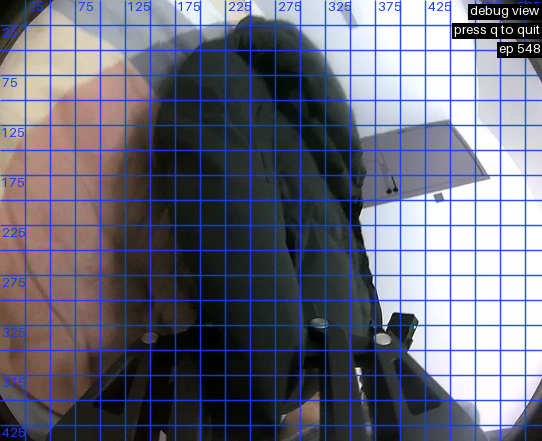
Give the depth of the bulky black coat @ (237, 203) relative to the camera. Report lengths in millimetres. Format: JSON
{"value_mm": 83}
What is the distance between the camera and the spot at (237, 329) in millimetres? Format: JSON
{"value_mm": 70}
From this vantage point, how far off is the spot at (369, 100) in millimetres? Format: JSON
{"value_mm": 1637}
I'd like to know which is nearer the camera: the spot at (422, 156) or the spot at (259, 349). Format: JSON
{"value": "spot at (259, 349)"}
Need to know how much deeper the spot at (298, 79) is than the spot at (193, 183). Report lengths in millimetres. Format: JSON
{"value_mm": 139}
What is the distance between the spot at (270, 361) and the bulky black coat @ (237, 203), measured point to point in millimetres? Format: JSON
{"value_mm": 64}
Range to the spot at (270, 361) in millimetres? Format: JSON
{"value_mm": 68}
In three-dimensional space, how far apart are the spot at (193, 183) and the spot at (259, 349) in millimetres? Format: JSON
{"value_mm": 72}
